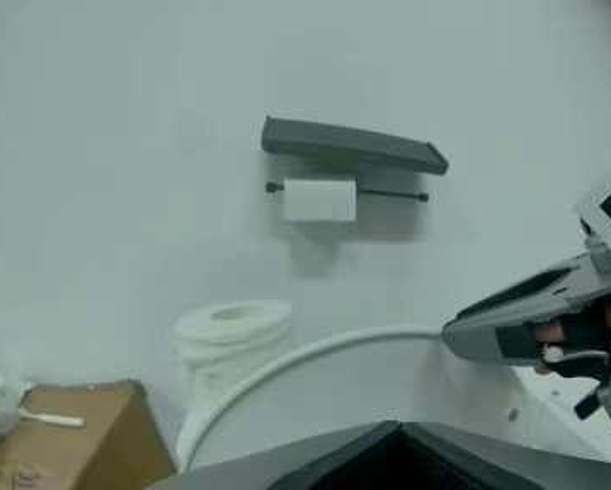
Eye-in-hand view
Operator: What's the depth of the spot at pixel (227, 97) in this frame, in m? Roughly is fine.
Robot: Close to 0.43 m.
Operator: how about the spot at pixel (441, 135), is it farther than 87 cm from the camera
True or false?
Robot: false
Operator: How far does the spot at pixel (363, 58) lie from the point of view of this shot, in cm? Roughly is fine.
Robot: Estimated at 44 cm.
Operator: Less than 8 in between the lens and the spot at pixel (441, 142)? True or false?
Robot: false
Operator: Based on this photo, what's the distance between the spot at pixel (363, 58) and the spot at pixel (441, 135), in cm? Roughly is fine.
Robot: approx 21 cm
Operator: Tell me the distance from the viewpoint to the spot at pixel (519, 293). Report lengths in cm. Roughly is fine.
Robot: Roughly 14 cm from the viewpoint.
